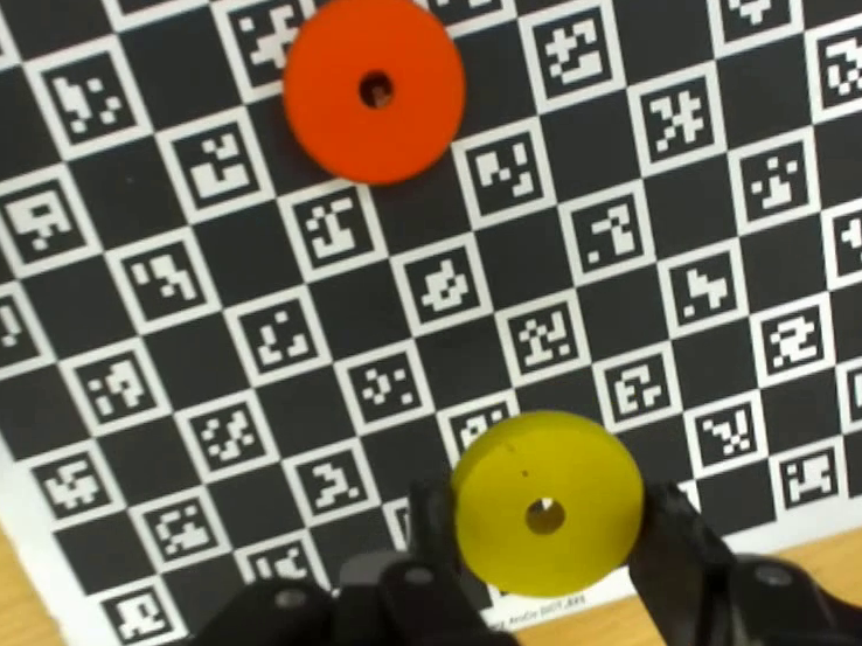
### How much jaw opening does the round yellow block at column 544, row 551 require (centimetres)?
3.5 cm

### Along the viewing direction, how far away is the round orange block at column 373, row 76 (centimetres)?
17.3 cm

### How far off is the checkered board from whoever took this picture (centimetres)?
20.2 cm

